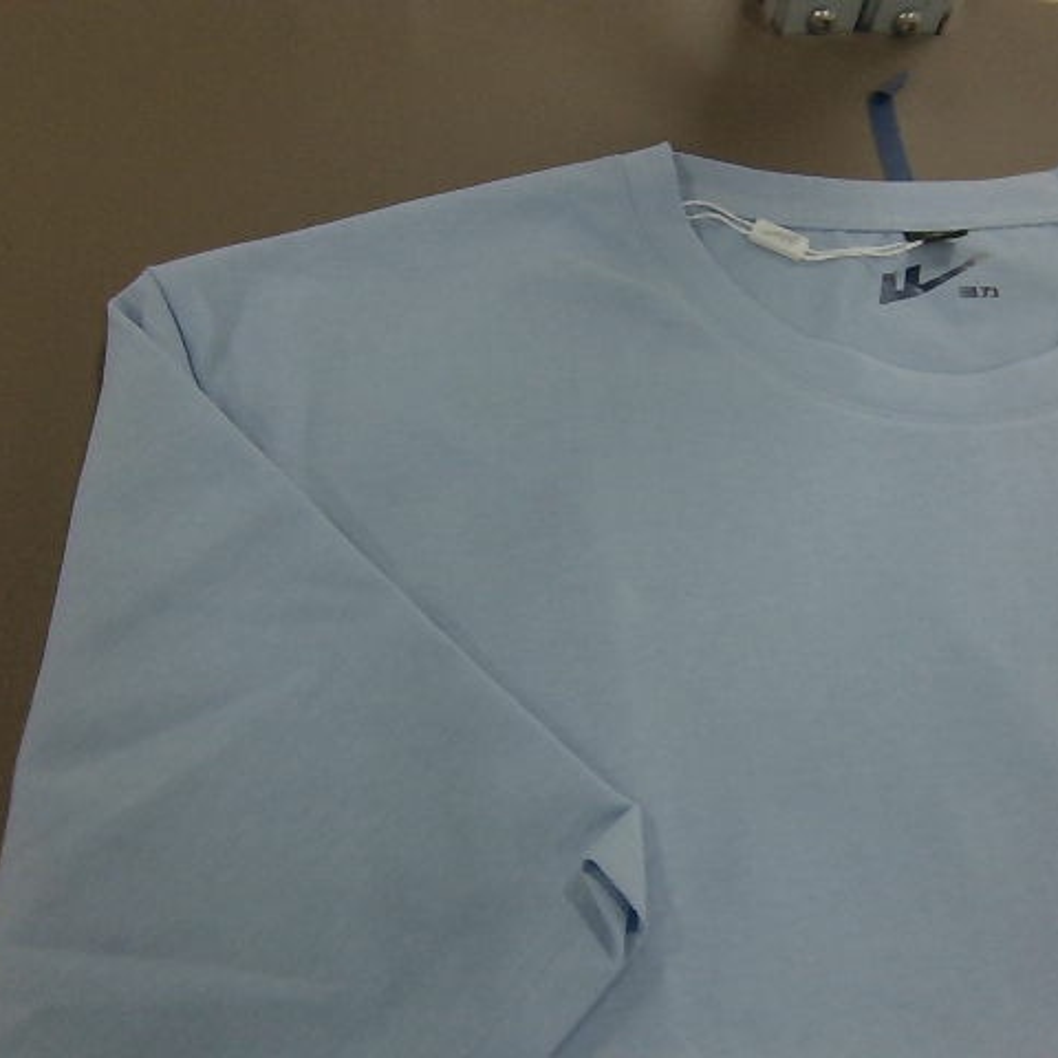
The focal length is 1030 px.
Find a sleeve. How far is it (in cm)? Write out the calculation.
Position in the image: (294, 838)
Edge pixels: (42, 662), (601, 778)
Span in pixels = sqrt((601 - 42)^2 + (778 - 662)^2) = 571 px
True span ≈ 13.5 cm
Distance = focal length * true span / span in pixels = 1030 * 13.5 / 571 = 24.4 cm
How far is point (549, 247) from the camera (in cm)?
31.9
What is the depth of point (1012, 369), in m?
0.319
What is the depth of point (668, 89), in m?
0.361
